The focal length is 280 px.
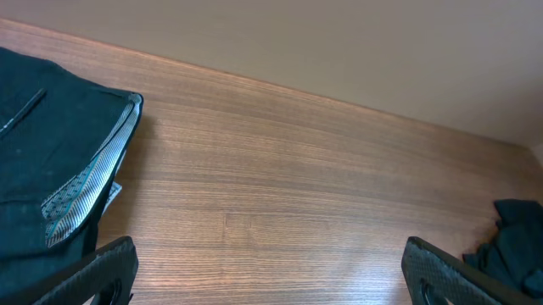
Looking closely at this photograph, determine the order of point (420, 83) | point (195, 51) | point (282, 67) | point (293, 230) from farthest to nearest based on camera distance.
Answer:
point (420, 83), point (282, 67), point (195, 51), point (293, 230)

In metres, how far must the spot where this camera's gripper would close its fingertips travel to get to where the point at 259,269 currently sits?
0.305

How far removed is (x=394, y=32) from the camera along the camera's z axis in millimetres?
466

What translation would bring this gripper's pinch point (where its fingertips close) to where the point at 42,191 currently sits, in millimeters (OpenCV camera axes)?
(-204, 0, 148)

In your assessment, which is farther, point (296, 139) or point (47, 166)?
point (296, 139)

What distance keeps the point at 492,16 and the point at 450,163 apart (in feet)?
1.094

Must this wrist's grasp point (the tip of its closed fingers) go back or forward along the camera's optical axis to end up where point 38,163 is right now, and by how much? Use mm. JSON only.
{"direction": "forward", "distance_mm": 168}

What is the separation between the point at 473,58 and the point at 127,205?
646 millimetres

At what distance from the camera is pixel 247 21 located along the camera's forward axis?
442 mm

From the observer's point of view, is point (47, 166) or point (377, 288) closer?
point (47, 166)

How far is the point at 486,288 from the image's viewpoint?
0.061 m

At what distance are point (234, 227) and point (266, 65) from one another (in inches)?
12.04

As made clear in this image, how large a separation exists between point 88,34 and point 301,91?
395 millimetres

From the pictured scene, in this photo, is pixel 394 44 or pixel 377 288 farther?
pixel 394 44

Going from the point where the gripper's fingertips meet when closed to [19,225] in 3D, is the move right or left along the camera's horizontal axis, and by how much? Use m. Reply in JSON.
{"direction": "left", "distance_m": 0.200}

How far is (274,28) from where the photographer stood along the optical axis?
454mm

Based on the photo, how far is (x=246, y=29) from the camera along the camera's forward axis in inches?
17.81

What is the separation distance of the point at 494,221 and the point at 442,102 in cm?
28.9

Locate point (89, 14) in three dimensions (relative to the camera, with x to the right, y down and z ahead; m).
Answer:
(-0.283, -0.215, 0.422)

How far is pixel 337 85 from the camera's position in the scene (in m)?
0.578

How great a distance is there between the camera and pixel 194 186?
0.398 metres

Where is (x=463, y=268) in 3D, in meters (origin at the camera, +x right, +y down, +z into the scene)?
(0.049, 0.029, 0.069)

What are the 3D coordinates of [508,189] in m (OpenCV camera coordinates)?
(0.600, 0.091, 0.691)

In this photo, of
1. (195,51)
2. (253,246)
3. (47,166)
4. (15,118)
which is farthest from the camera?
(195,51)

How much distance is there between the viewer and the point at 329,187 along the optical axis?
0.487 m

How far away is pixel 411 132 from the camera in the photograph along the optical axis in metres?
0.657

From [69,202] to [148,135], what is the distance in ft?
0.544
